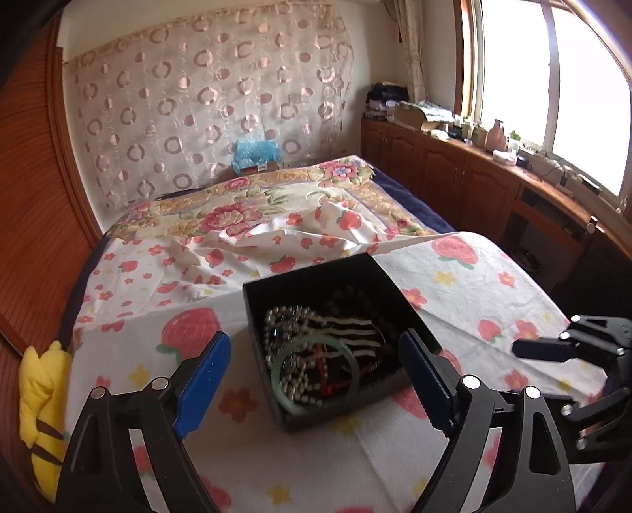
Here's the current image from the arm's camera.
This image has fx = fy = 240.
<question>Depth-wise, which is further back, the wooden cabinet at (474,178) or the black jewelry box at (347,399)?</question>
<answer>Of the wooden cabinet at (474,178) and the black jewelry box at (347,399), the more remote from the camera is the wooden cabinet.</answer>
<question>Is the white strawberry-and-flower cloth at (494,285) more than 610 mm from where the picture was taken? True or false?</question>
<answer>false</answer>
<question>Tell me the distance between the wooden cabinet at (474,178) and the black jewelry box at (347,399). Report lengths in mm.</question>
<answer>Taking depth into account, the wooden cabinet at (474,178) and the black jewelry box at (347,399) are 1441 mm apart.</answer>
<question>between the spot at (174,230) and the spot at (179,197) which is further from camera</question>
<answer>Ranking the spot at (174,230) and the spot at (179,197) by depth, the farther comes out as the spot at (179,197).</answer>
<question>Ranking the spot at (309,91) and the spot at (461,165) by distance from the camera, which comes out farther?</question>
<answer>Of the spot at (309,91) and the spot at (461,165), the more remote from the camera is the spot at (309,91).</answer>
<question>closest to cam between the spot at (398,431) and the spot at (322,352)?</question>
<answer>Checking the spot at (398,431) against the spot at (322,352), the one with less depth is the spot at (398,431).</answer>
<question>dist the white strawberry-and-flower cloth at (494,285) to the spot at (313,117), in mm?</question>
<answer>Measured in 3D, the distance from the white strawberry-and-flower cloth at (494,285) to the spot at (313,117) is 1938 mm.</answer>
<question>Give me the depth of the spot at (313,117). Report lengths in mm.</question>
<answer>The camera's distance to the spot at (313,117) comes out to 1717 mm.</answer>
